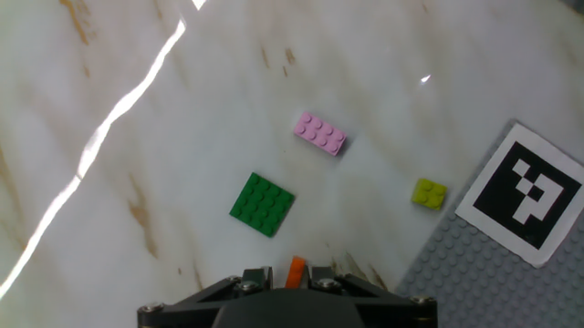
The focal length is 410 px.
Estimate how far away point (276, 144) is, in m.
0.272
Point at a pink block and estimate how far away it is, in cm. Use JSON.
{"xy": [313, 130], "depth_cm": 26.3}
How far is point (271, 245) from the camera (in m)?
0.268
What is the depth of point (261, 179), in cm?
26.8
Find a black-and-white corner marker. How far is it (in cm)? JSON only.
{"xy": [522, 204], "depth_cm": 26.3}
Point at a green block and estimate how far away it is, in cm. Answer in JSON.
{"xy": [265, 201], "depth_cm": 26.7}
